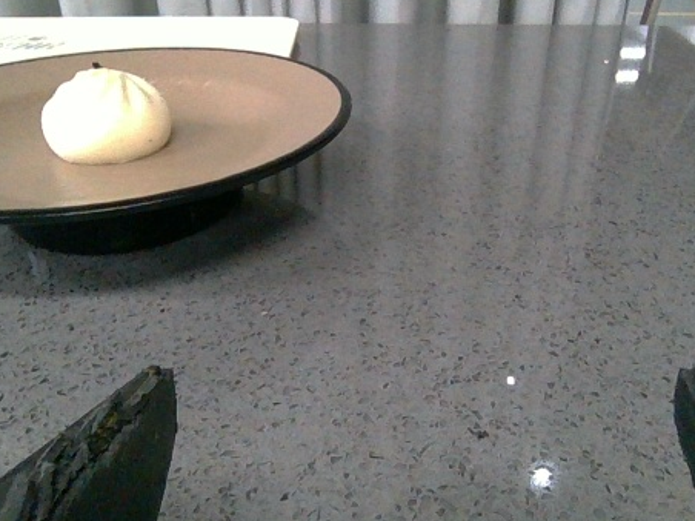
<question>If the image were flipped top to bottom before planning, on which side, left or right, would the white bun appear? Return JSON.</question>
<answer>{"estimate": "left"}</answer>
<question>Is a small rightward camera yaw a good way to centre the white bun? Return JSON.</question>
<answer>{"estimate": "no"}</answer>
